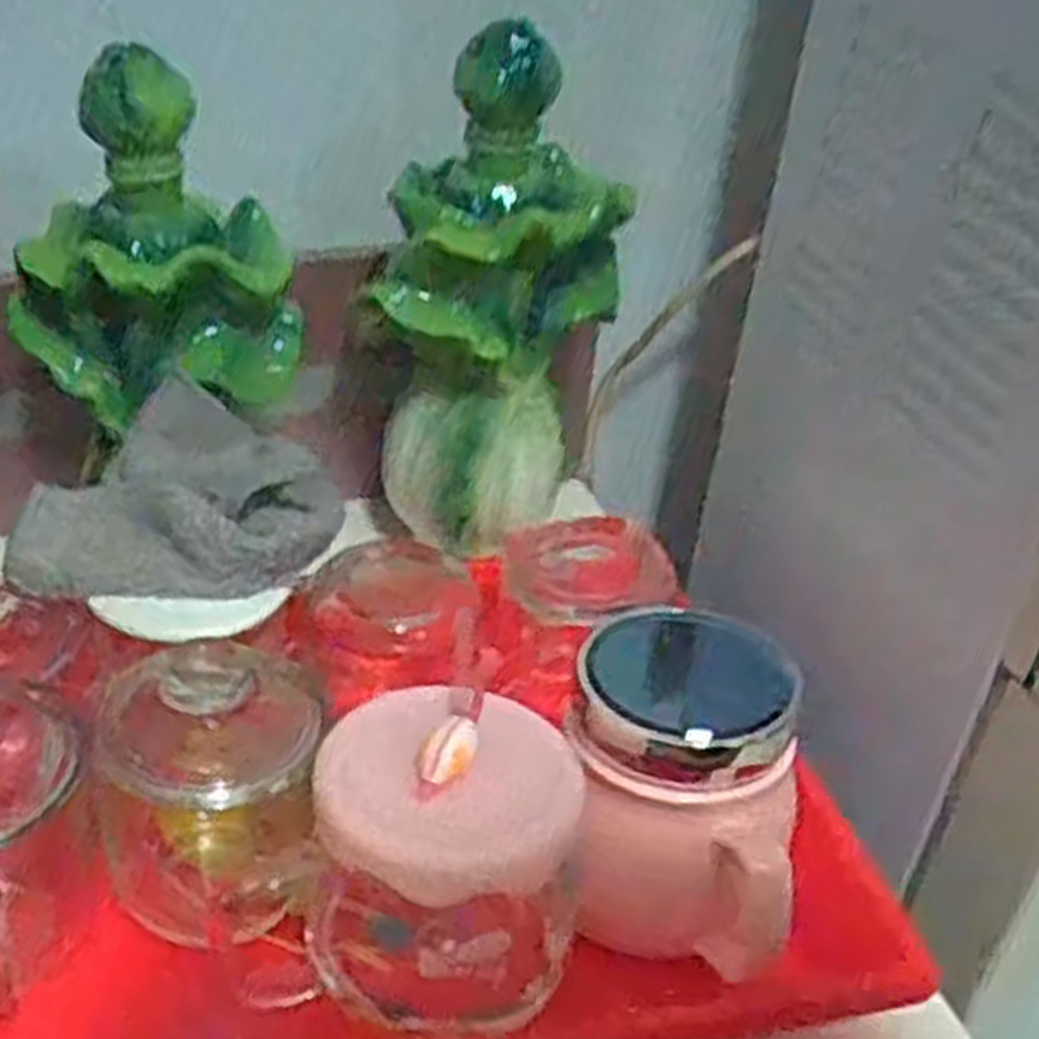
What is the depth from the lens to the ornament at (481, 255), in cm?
61.3
